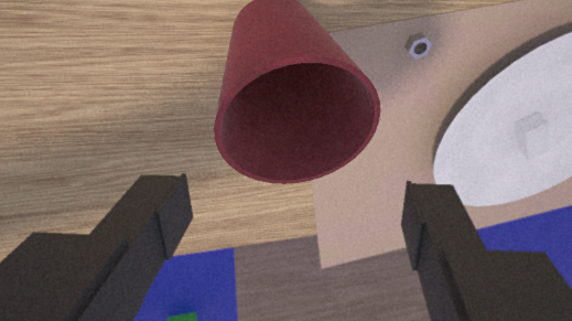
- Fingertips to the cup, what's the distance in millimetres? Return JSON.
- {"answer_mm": 125}
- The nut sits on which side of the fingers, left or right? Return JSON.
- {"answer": "right"}
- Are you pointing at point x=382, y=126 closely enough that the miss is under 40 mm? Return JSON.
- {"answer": false}
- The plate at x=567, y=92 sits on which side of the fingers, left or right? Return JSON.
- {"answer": "right"}
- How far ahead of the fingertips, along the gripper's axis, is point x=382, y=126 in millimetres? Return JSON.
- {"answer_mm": 200}
